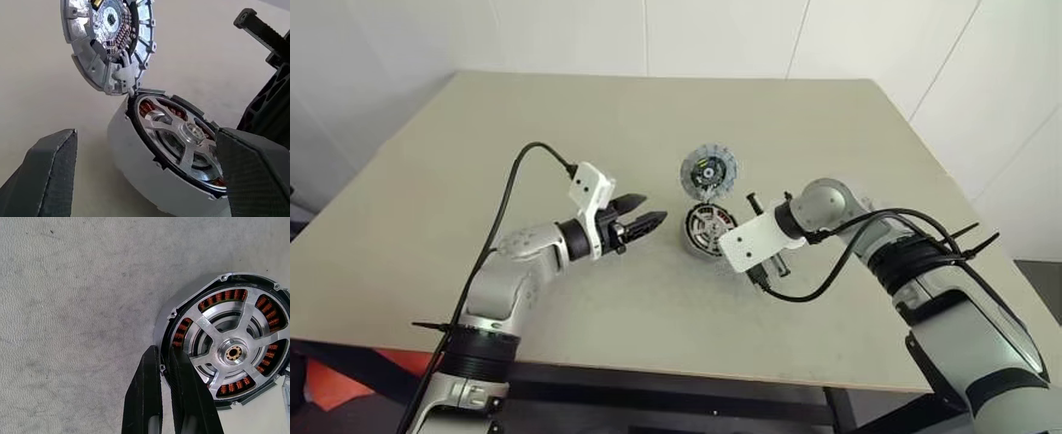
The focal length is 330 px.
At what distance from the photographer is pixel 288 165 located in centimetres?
7.5

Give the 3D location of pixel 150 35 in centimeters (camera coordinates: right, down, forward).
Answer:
(0.3, -4.7, 21.3)

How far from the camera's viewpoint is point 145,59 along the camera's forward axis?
0.693 feet

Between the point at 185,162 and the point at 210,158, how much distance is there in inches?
0.87

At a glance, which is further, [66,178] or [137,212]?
[137,212]

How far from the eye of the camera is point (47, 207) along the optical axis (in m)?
0.065

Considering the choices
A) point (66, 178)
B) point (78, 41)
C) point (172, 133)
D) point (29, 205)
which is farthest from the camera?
point (172, 133)

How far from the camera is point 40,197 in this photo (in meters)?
0.064

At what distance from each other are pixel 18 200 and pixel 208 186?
13.9cm

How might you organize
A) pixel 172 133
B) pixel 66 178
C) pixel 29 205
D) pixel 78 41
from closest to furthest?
1. pixel 29 205
2. pixel 66 178
3. pixel 78 41
4. pixel 172 133

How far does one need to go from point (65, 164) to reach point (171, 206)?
0.120 meters

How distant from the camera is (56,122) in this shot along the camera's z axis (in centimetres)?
25.6

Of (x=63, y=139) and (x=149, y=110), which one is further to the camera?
(x=149, y=110)

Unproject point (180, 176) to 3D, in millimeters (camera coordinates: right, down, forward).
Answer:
(19, 38, 181)

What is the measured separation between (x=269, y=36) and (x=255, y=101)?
1.80 inches

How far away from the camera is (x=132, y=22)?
0.644 ft

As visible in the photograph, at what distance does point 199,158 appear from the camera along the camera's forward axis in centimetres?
20.1

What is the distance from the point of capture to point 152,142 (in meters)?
0.184

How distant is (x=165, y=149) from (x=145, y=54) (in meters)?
0.063

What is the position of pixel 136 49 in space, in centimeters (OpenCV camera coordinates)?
(-0.5, -3.6, 20.0)

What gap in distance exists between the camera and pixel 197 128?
22.1cm
